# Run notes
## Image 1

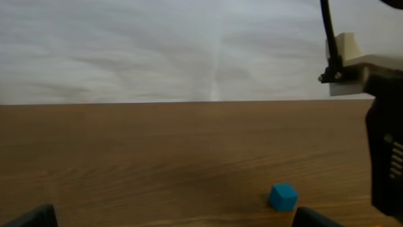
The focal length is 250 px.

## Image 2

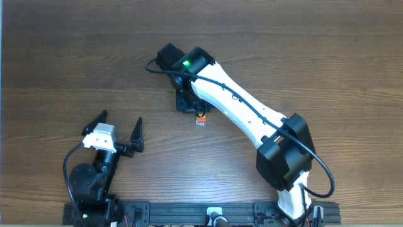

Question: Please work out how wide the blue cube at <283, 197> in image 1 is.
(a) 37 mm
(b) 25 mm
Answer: a

